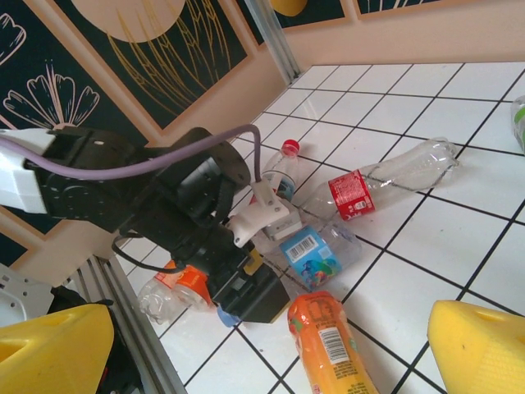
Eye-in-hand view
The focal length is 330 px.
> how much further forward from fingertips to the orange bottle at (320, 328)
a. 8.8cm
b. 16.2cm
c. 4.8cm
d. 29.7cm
b
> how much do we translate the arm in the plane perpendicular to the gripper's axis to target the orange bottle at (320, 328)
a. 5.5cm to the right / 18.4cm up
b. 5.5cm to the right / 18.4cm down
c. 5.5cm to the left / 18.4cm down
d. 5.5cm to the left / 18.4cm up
b
